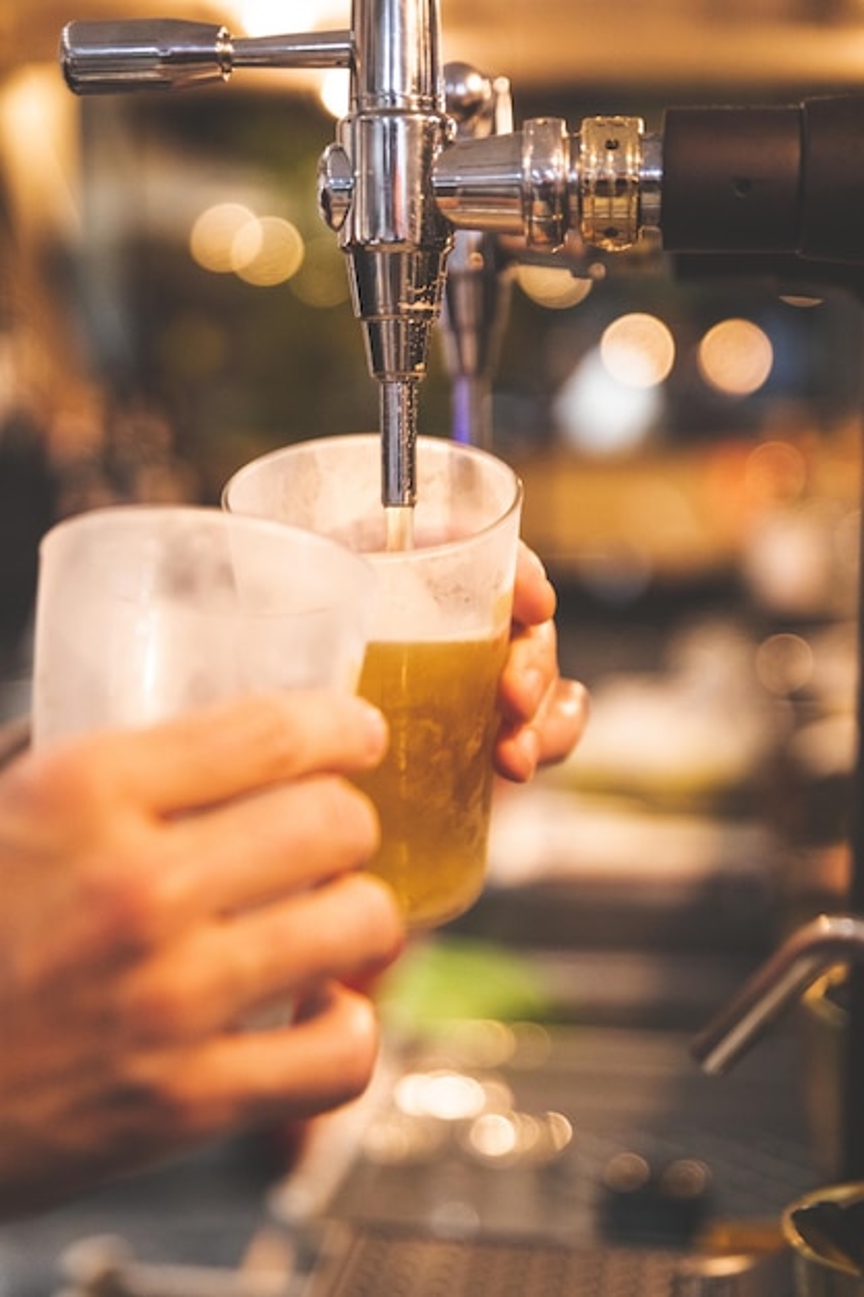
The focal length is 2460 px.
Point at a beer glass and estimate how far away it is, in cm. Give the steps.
Pixel: (419, 641)
Edges: (378, 438), (461, 910)
Apparent span = √((461 - 378)² + (910 - 438)²) = 479 px
Actual span ≈ 13.3 cm
Distance = focal length · actual span / apparent span = 2460 · 13.3 / 479 = 68.3 cm
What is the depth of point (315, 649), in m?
0.58
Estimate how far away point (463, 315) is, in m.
0.81
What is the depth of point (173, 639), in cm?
58.1
